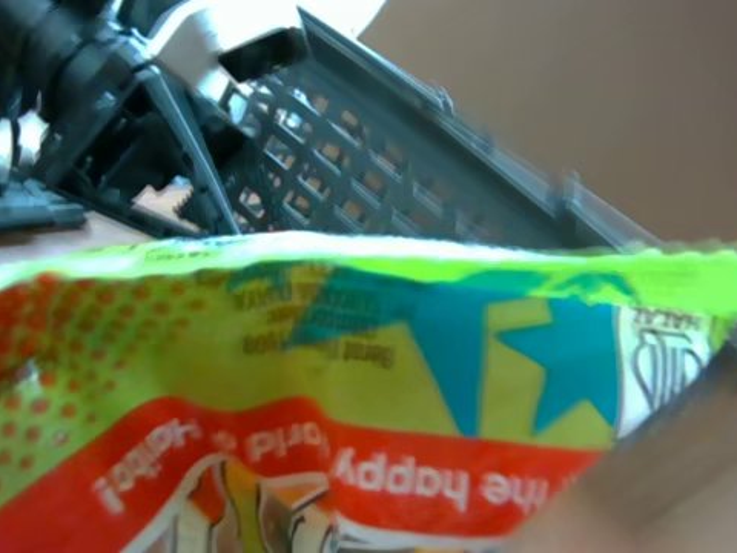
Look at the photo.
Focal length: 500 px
At what distance from the camera does the point at <102, 43> appear? Roughly is fine.
Maybe 9 inches.
Please determine how far apart the point at <521, 191> and the point at <326, 36> are. Roughly is fine.
Best guess: 6 inches.
Depth of the point at <16, 26> from the viewer? Roughly is fine.
9 inches from the camera.
If I'm looking through this camera, how far away is the point at <521, 191>? Roughly is fine.
Approximately 12 inches.
Tell me how far into the scene the point at <267, 117> sits, measured from the camera. Roughly is fine.
The point at <267, 117> sits about 13 inches away.
What is the distance between the camera and the point at <719, 191>? Roughly is fine.
Maybe 26 inches.
Distance, the point at <102, 43> to the point at <416, 74>? Roughly is fine.
It comes to 22 inches.
Roughly how far is the point at <267, 117> from the point at <719, 191> in the actual scene? Roughly is fine.
I'd say 24 inches.
